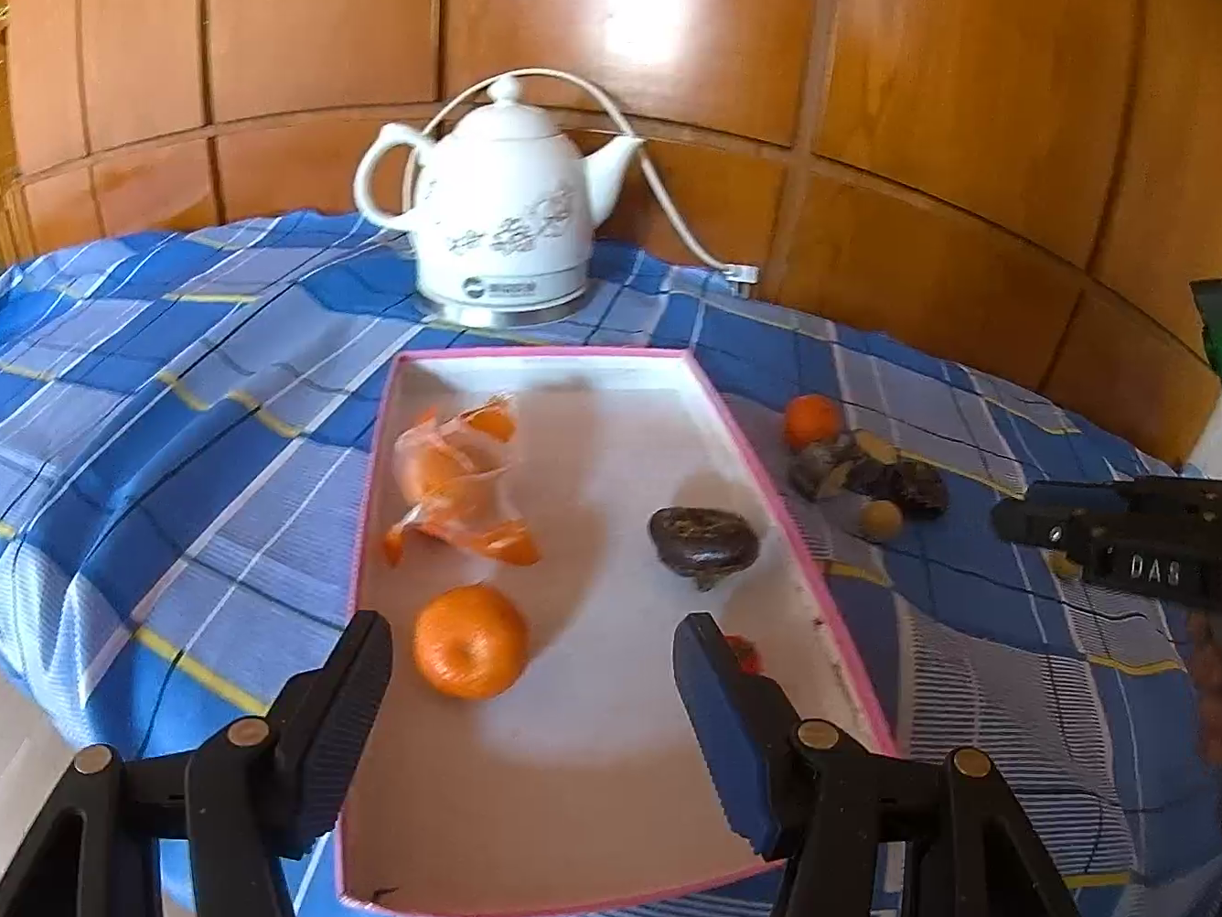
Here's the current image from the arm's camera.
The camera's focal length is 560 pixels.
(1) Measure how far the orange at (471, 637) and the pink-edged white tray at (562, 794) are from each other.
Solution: About 2.6 inches.
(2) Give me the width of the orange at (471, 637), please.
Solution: About 1.6 inches.
